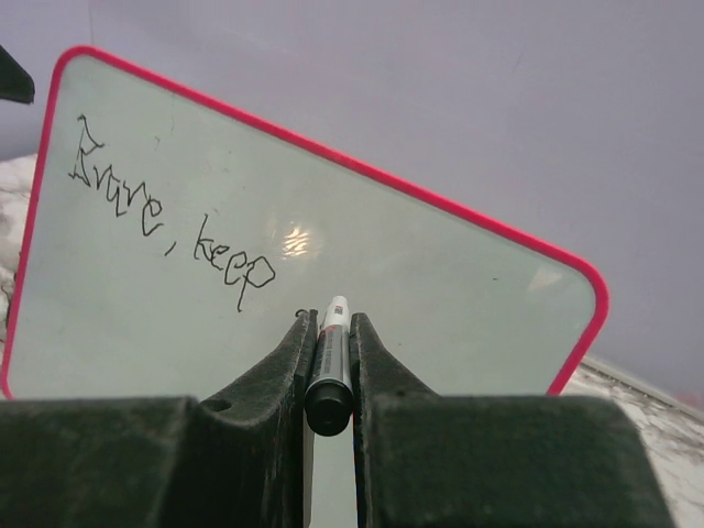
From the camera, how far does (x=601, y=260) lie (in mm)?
573

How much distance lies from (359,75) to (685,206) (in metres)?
0.439

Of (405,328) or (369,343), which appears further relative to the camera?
(405,328)

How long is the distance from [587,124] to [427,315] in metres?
0.416

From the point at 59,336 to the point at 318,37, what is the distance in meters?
0.482

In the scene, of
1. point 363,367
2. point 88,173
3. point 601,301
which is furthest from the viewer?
point 88,173

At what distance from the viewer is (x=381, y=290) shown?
23.6cm

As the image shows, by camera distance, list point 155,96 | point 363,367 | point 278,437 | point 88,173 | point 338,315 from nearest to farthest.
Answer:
point 278,437
point 363,367
point 338,315
point 155,96
point 88,173

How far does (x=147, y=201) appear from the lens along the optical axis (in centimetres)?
26.4

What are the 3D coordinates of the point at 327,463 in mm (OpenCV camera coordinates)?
(-17, 121, 263)

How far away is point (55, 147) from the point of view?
275mm

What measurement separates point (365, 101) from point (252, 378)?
564mm

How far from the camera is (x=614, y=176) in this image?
0.524 metres

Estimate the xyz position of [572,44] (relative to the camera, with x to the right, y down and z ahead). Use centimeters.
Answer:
(24.5, -25.2, 48.2)

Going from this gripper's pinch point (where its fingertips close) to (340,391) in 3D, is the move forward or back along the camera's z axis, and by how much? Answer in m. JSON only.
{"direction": "back", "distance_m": 0.055}

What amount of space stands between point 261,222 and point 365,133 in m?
0.406

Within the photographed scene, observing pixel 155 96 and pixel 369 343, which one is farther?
pixel 155 96

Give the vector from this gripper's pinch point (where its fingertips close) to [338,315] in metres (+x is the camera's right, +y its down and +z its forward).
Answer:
(0.000, -0.002, 0.009)

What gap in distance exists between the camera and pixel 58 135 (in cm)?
27.3

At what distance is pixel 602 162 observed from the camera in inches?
20.55

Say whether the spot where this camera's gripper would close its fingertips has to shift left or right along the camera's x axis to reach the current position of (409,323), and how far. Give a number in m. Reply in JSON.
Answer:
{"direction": "right", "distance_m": 0.035}

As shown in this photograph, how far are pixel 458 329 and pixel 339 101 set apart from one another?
468mm

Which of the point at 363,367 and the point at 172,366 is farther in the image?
the point at 172,366

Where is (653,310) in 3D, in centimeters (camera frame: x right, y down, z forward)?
(40.5, 5.9, 57.8)

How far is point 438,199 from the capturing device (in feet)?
0.721

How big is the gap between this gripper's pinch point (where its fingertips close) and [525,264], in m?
0.113

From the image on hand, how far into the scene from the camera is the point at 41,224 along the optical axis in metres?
0.289
